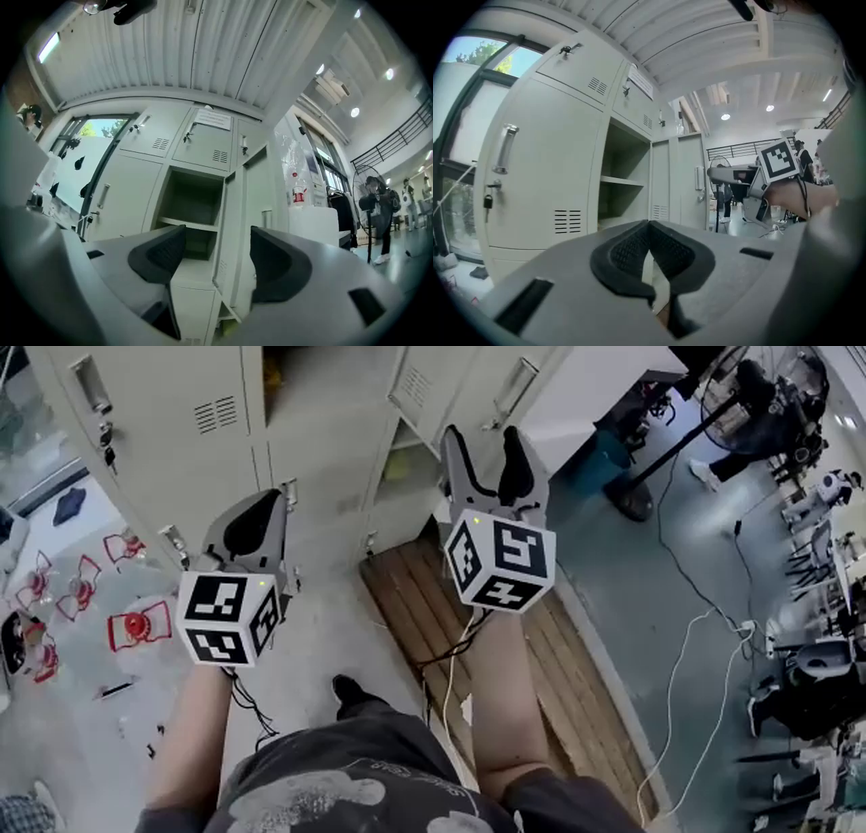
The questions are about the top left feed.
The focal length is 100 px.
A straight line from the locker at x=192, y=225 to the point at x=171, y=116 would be 59.6 centimetres long.
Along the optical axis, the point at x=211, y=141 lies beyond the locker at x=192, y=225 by 11.4 centimetres.
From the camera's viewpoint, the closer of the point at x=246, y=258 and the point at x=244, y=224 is the point at x=246, y=258.
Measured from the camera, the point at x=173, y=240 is 7.1 centimetres away.
